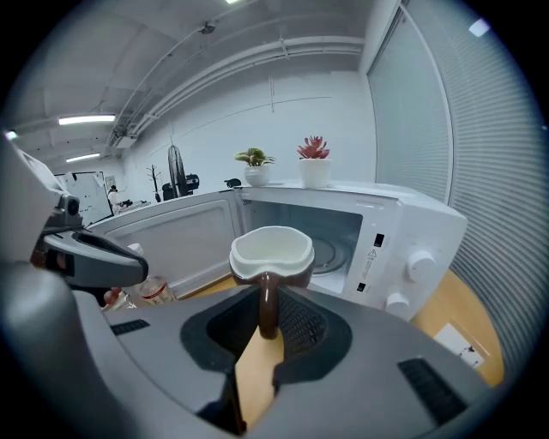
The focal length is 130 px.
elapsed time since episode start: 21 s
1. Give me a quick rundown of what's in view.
A gripper holds a brown cup with a pale interior by its handle, in front of an open white microwave on a wooden table. Two small potted plants sit on top of the microwave. Behind it are a white wall with pipes overhead and a ribbed panel on the right.
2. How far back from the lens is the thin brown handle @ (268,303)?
9.8 cm
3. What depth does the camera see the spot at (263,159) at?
25.7 cm
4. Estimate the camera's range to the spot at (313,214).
50.7 cm
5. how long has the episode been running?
21 seconds
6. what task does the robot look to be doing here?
It seems to be moving a cup into or out of a microwave.
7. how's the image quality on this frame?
It's a bright fisheye view with dark corners and slightly soft detail.
